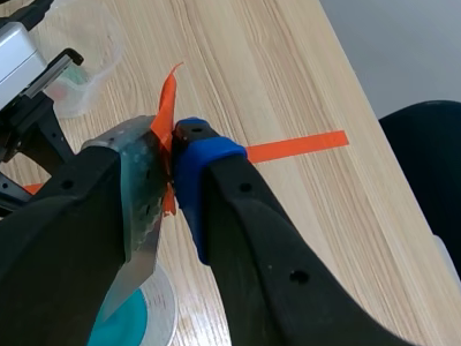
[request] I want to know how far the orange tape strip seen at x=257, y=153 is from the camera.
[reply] 50.5 cm.
